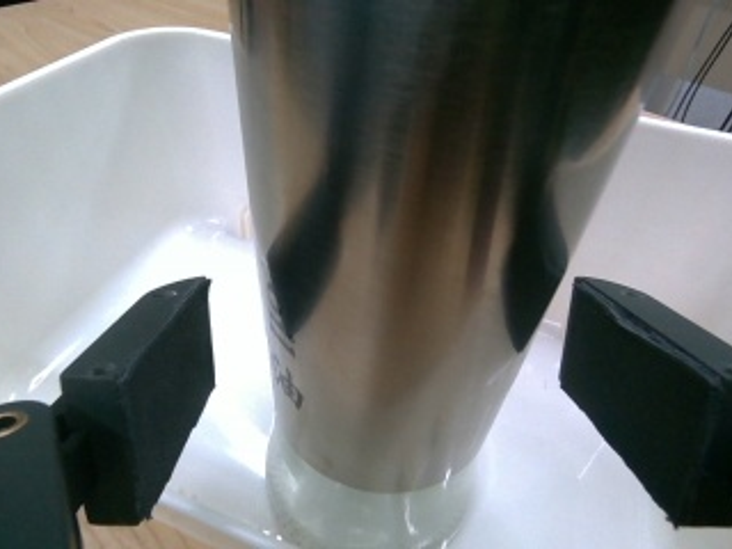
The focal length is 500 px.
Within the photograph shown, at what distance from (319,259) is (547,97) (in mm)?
36

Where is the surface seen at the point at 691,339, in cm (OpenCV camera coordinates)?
(4.6, 0.9, 7.2)

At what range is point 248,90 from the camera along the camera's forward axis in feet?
0.213

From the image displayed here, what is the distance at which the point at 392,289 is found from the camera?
0.071 m

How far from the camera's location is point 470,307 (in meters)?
0.074

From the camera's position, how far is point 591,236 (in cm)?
18.4

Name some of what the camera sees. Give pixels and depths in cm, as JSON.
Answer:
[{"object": "bottle", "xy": [412, 229], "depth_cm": 6.4}]

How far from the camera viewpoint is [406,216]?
0.207 ft

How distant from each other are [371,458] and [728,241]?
0.135 meters

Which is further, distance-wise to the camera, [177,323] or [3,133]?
[3,133]

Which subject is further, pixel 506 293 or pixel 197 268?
pixel 197 268

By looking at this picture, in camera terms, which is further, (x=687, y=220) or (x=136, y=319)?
(x=687, y=220)

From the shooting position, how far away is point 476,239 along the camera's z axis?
65 mm

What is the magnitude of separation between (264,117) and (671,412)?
0.069 m

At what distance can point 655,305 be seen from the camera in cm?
8.3

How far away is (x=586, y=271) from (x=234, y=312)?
5.56 inches

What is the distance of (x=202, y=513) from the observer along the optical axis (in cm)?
8.6

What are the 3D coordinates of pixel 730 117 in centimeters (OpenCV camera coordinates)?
(154.8, -66.6, 215.7)
